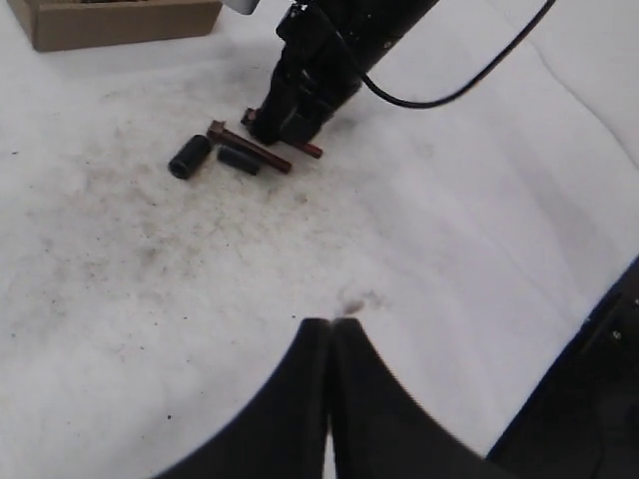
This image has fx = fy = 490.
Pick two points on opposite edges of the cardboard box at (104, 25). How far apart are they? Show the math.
Physical span: about 15.1 cm
Edge pixels: (22, 25), (212, 25)
Apparent span = 212 - 22 = 190 px
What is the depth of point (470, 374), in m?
0.39
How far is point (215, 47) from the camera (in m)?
0.46
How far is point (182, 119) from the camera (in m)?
0.39
